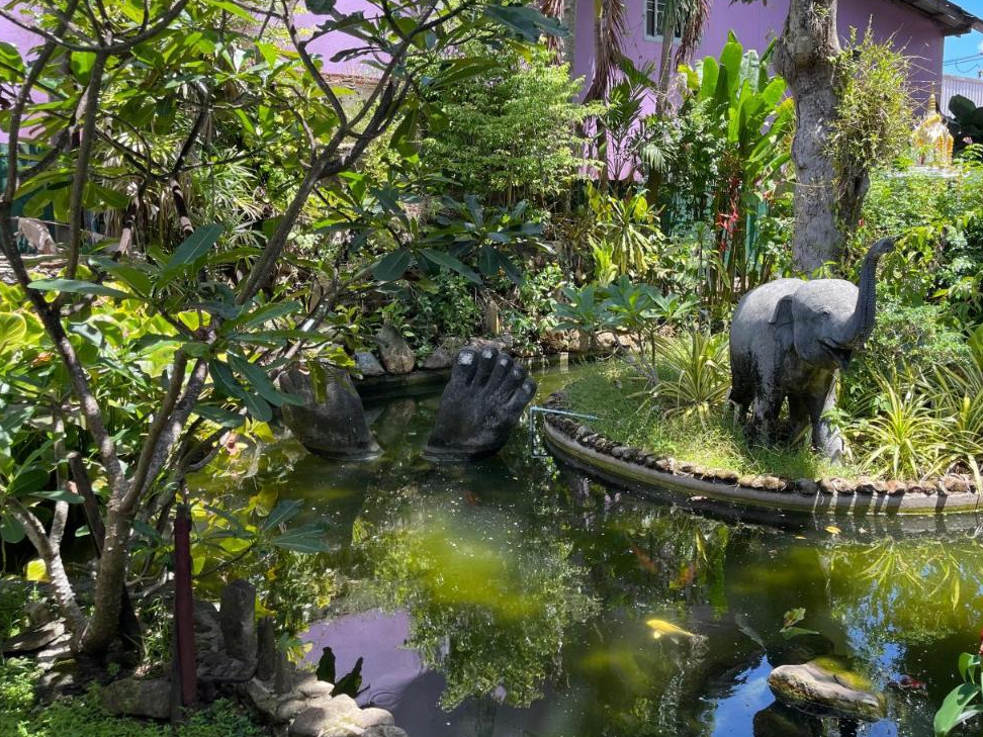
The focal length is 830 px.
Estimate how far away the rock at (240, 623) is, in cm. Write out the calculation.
Opposite edges: (236, 579), (238, 661)
Actual span ≈ 30.0 cm
Span in the image = √((238 − 236)² + (661 − 579)²) = 82 px
Distance from the camera = focal length × actual span / span in the image = 830 × 30.0 / 82 = 303.7 cm
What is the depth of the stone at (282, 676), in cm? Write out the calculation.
Opposite edges: (282, 654), (280, 694)
Actual span ≈ 14.5 cm
Span in the image = √((282 − 280)² + (694 − 654)²) = 40 px
Distance from the camera = focal length × actual span / span in the image = 830 × 14.5 / 40 = 300.9 cm
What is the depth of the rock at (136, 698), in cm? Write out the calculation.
Opposite edges: (100, 697), (171, 699)
Actual span ≈ 23.6 cm
Span in the image = √((171 − 100)² + (699 − 697)²) = 71 px
Distance from the camera = focal length × actual span / span in the image = 830 × 23.6 / 71 = 275.9 cm
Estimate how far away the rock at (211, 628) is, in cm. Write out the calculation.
Opposite edges: (207, 601), (210, 651)
Actual span ≈ 19.3 cm
Span in the image = √((210 − 207)² + (651 − 601)²) = 50 px
Distance from the camera = focal length × actual span / span in the image = 830 × 19.3 / 50 = 320.4 cm
